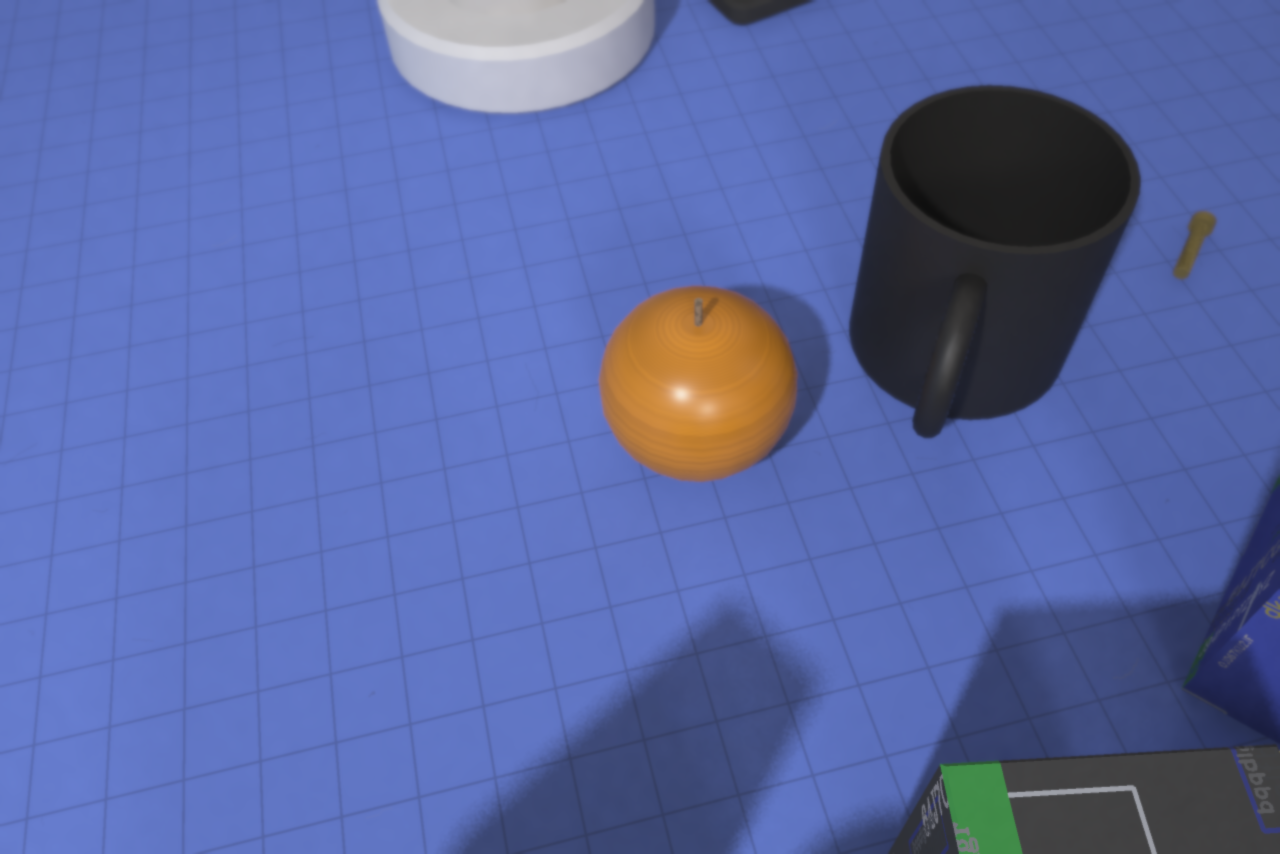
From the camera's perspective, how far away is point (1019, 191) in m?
0.381

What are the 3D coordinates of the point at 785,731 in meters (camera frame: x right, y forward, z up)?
(0.043, 0.313, -0.090)

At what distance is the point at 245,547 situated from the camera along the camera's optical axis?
0.356m

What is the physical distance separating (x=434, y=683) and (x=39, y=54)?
0.405 m

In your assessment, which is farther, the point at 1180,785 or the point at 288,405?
the point at 288,405

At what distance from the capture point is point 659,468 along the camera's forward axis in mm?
341

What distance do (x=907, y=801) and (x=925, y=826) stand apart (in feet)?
0.268

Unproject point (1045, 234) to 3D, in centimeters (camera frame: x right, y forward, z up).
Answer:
(14.7, 38.5, 7.0)

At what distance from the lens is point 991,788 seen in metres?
0.204

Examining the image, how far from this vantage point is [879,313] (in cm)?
36.2

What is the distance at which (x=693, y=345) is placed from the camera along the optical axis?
32.3 cm

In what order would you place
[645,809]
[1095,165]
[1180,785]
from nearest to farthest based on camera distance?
1. [1180,785]
2. [645,809]
3. [1095,165]

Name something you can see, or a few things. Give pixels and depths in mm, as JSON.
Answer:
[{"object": "bolt", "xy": [1194, 242], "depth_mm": 412}]

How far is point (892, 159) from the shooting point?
0.353 m

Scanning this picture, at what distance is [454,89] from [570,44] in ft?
0.187

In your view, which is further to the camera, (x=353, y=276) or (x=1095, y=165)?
(x=353, y=276)

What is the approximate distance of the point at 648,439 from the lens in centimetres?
33.0

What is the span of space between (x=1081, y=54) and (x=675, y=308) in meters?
0.287
